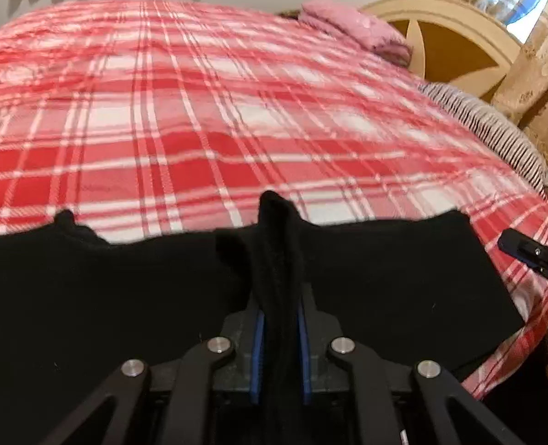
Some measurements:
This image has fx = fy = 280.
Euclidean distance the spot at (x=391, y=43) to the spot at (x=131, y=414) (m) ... 1.422
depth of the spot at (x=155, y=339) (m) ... 0.106
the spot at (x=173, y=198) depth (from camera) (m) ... 0.176
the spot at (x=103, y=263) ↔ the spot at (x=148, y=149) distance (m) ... 0.113
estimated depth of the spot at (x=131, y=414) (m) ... 0.048
